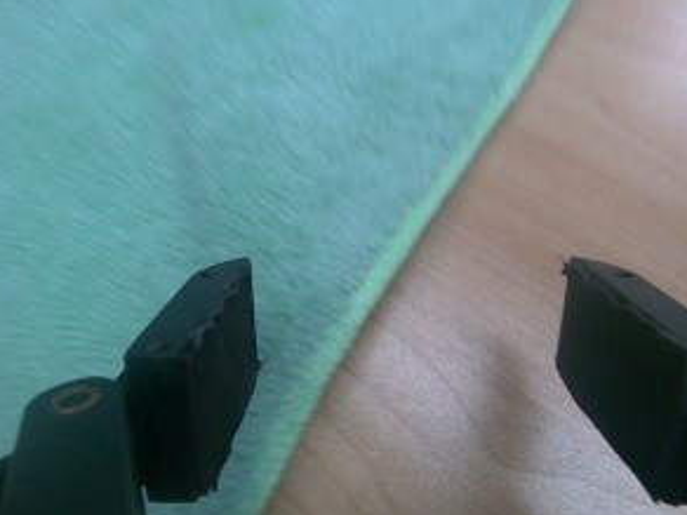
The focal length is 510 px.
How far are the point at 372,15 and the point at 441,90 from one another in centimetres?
4.2

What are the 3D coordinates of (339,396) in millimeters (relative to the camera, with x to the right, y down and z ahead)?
(-1, 34, 125)

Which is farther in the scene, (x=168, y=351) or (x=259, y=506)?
(x=259, y=506)

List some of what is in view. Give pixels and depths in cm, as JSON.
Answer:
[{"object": "cloth", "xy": [161, 135], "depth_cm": 16.2}]

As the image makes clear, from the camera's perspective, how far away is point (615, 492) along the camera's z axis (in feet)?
0.371

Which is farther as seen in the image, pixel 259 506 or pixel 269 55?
pixel 269 55

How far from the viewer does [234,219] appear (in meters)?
0.148

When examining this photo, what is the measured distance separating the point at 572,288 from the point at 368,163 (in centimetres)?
7.9

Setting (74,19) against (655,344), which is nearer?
(655,344)

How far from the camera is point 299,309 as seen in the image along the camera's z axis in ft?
0.445

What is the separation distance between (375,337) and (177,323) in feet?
0.214

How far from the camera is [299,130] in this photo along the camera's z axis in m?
0.161

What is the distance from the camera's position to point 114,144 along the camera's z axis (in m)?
0.161

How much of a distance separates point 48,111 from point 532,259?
15.7cm

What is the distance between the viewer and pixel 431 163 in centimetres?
15.4

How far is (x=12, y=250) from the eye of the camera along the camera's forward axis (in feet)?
0.480

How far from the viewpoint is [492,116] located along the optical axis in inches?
6.33

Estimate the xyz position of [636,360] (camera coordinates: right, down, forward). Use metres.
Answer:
(0.043, 0.015, 0.074)
